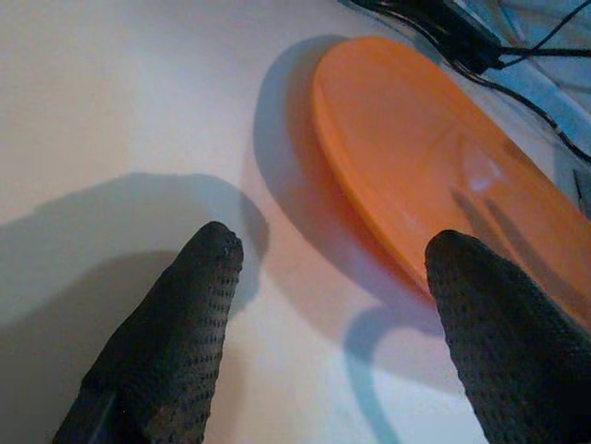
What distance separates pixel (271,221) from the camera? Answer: 0.136 metres
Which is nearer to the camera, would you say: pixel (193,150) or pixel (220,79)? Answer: pixel (193,150)
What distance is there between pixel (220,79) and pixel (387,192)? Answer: 0.093 metres
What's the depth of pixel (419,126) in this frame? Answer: 0.237 metres
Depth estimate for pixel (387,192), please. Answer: 0.180 metres
